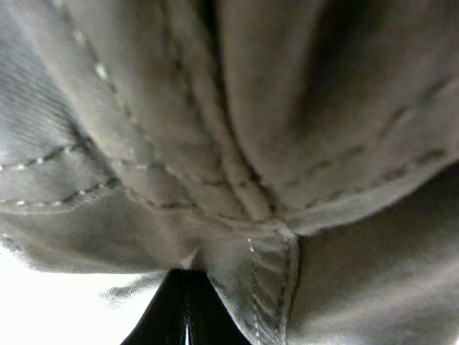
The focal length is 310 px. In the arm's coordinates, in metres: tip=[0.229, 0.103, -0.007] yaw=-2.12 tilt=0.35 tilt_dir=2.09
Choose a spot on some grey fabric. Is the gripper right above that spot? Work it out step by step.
Grey fabric: pixel (218, 137)
Where the gripper would land: (187, 277)
Gap right in the image ≈ 0.006 m
Gap up in the image ≈ 0.050 m
Image right, in the arm's axes = (cos(yaw), sin(yaw)) = (cos(-2.12), sin(-2.12)) = (-0.522, -0.853)
Image up, in the arm's axes = (-sin(yaw), cos(yaw)) = (0.853, -0.522)
Move = gap right * image right + gap up * image up = 0.006 * (-0.522, -0.853) + 0.050 * (0.853, -0.522) = (0.040, -0.031) m
Target = tip + move = (0.229, 0.103) + (0.040, -0.031) = (0.269, 0.072) m
Distance to move = sqrt(0.040^2 + (-0.031)^2) = 0.051 m
Lined up (within 0.02 m)? 0.051 >= 0.02, so no
